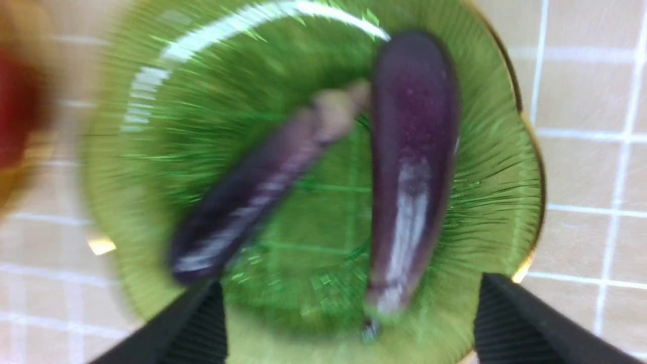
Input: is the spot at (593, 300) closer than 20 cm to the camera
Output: No
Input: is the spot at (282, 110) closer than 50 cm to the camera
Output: Yes
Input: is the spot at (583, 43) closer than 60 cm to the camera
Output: Yes
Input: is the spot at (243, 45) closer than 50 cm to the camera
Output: Yes
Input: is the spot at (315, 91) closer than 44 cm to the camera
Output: Yes
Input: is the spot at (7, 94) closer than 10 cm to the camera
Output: No
